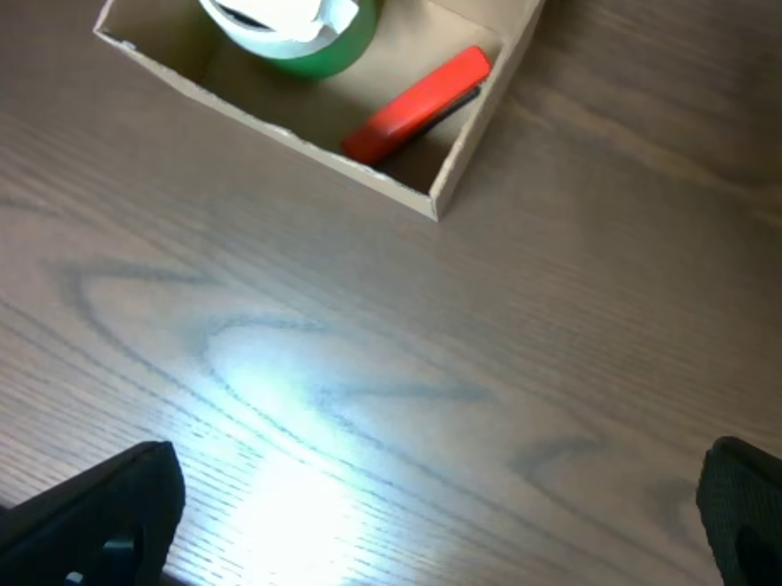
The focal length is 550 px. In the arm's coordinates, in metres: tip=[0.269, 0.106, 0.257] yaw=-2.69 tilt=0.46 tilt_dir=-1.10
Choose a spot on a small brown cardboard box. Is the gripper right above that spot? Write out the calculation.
Small brown cardboard box: pixel (444, 15)
Where the gripper would land: (442, 345)
Gap right in the picture ≈ 0.000 m
Gap up in the picture ≈ 0.219 m
Picture right, in the arm's axes = (cos(yaw), sin(yaw)) = (cos(-2.69), sin(-2.69)) = (-0.900, -0.436)
Picture up, in the arm's axes = (-sin(yaw), cos(yaw)) = (0.436, -0.900)
Move = gap right · picture right + gap up · picture up = 0.000 · (-0.900, -0.436) + 0.219 · (0.436, -0.900) = (0.095, -0.197) m
Target = tip + move = (0.269, 0.106) + (0.095, -0.197) = (0.364, -0.091) m
Distance to move = √(0.095² + (-0.197)²) = 0.219 m
Lined up (within 0.02 m)? 0.219 ≥ 0.02, so no
